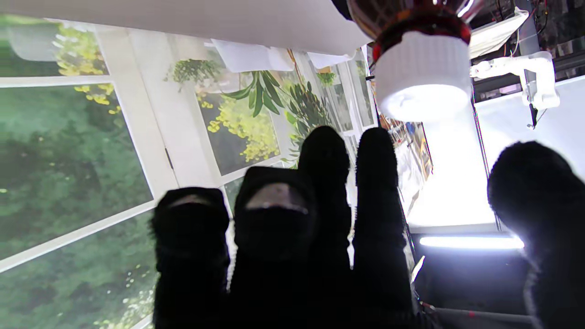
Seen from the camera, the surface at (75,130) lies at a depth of thirty-five centimetres.
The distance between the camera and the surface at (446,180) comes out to three hundred sixteen centimetres.
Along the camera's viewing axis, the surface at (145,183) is forty-one centimetres out.
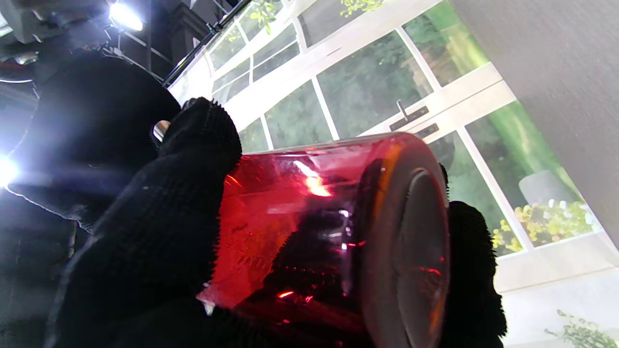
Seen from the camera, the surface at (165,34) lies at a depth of three hundred thirty-two centimetres.
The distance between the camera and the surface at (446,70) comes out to forty-eight centimetres.
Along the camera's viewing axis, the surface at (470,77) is forty-five centimetres out.
